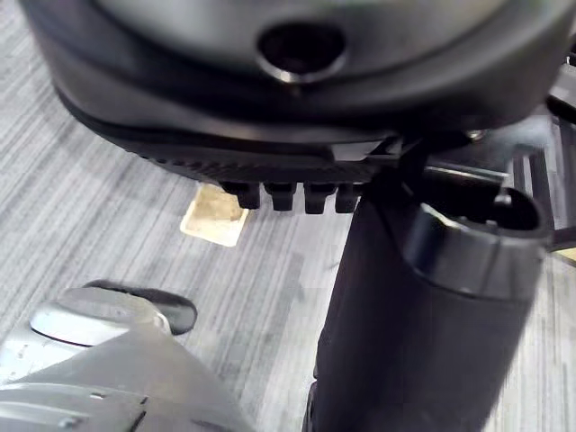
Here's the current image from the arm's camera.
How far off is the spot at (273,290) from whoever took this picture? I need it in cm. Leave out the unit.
60.4
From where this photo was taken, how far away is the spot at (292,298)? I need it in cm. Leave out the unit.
61.0
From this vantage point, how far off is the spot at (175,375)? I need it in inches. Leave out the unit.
6.8
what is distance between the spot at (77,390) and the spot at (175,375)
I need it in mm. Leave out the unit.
52
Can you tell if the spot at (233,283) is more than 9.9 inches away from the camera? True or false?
true
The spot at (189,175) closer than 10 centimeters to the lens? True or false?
true
